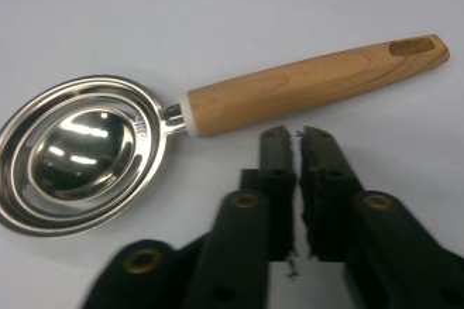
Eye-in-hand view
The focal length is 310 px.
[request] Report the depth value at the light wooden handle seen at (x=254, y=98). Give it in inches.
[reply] Roughly 5.0 inches.
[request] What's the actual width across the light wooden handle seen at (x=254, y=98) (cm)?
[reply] 2.0 centimeters or so.
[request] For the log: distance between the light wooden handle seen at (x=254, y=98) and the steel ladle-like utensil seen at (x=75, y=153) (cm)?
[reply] My estimate is 7.8 centimeters.
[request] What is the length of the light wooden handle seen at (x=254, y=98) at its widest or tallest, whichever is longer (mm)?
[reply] Probably 124 millimeters.
